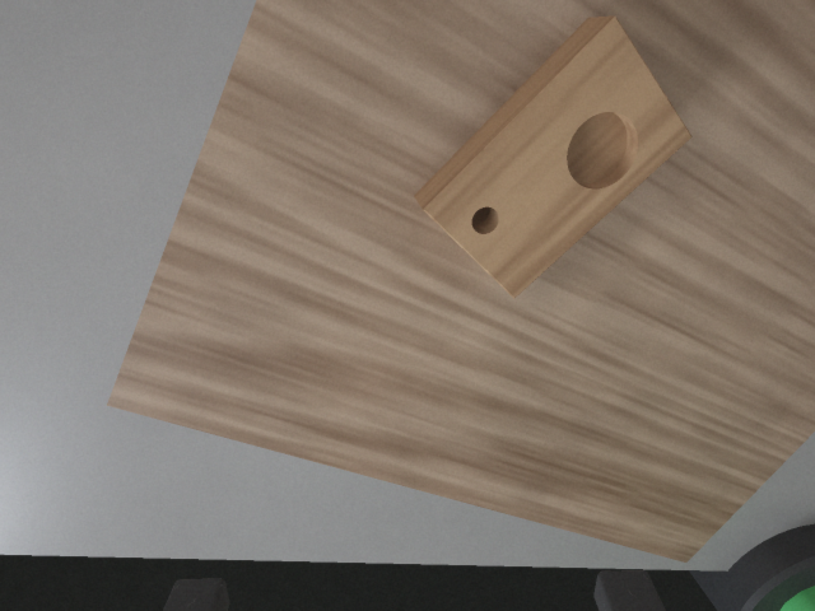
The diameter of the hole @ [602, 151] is 2.3 centimeters.
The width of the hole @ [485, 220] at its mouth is 0.9 centimeters.
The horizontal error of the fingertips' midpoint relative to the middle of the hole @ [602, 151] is 9.8 centimeters.
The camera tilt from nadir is 29 degrees.
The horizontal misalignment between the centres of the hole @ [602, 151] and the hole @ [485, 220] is 4.2 centimeters.
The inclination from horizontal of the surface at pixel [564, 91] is 0 degrees.
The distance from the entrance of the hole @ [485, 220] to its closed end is 1.0 centimeters.
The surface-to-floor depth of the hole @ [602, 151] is 0.6 centimeters.
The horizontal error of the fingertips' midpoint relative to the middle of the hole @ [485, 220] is 5.8 centimeters.
